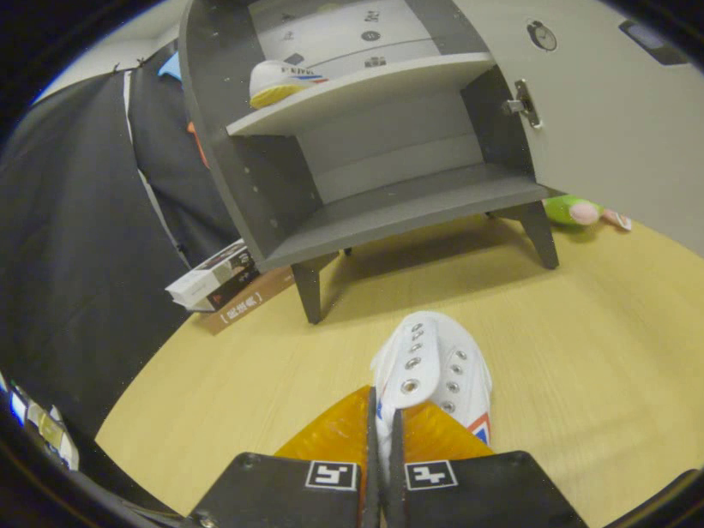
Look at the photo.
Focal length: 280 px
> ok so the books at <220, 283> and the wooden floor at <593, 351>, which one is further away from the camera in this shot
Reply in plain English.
The books, I'd say.
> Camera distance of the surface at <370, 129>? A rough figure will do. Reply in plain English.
It's about 44 cm away.
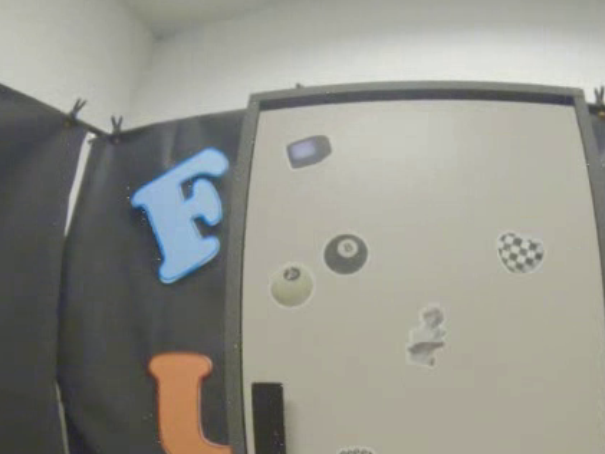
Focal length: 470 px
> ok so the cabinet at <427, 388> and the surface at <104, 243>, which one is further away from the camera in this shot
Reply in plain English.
The surface at <104, 243>, I'd say.
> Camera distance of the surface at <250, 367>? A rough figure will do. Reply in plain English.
It's about 40 cm away.
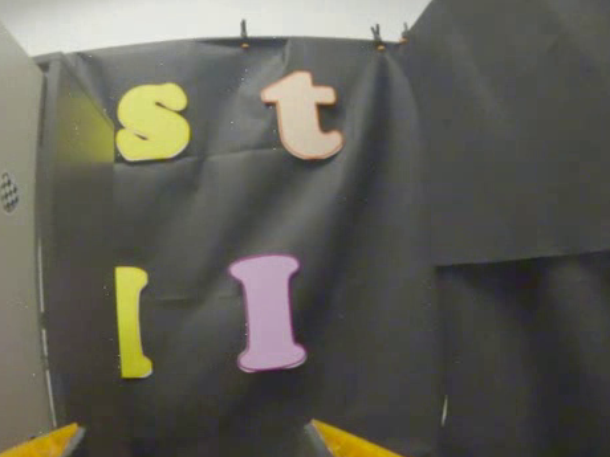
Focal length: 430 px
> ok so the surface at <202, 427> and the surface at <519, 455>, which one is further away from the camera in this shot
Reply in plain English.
The surface at <202, 427>, I'd say.
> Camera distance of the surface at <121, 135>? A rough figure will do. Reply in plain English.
It's about 87 cm away.
